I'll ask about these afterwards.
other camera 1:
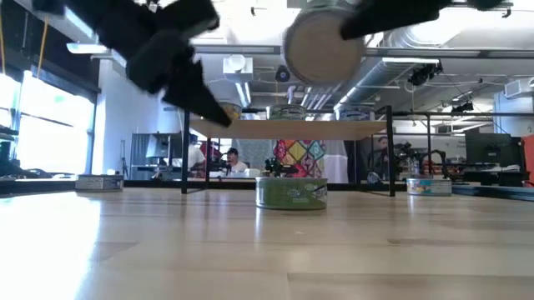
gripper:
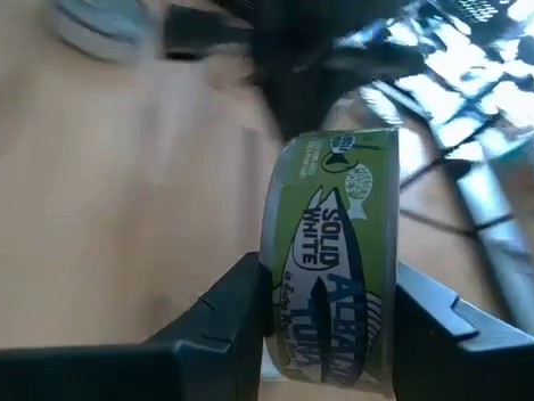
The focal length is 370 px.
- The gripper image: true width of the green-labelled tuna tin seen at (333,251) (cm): 3.2
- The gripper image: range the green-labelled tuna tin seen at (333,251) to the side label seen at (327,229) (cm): 0.5
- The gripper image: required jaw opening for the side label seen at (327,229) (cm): 2.8
